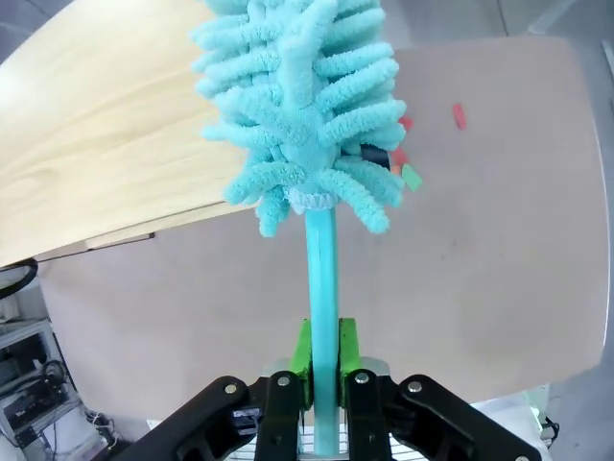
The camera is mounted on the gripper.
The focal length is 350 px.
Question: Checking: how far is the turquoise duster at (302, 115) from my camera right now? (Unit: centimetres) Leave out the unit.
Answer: 9.8

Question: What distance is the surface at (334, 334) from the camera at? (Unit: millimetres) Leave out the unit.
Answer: 116

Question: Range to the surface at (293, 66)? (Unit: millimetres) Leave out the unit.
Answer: 91

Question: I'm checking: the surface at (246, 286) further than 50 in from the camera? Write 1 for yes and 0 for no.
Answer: 0

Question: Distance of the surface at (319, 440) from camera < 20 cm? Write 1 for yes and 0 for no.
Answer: 1

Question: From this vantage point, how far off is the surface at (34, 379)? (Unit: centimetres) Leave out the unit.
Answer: 149.8

